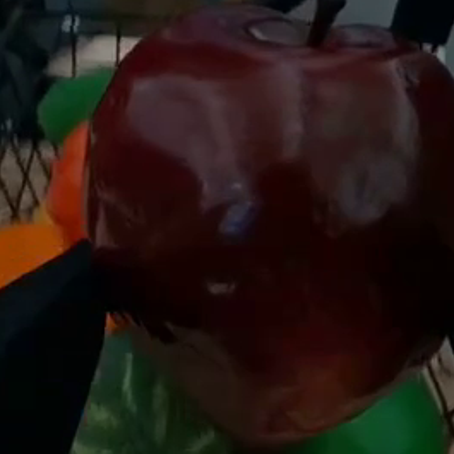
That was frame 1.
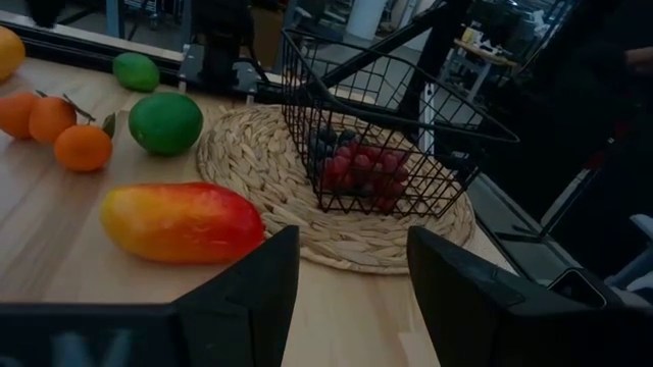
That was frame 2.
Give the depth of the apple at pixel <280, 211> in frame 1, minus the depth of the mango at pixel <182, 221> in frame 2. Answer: -6.2 inches.
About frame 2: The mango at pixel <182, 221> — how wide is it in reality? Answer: 2.4 inches.
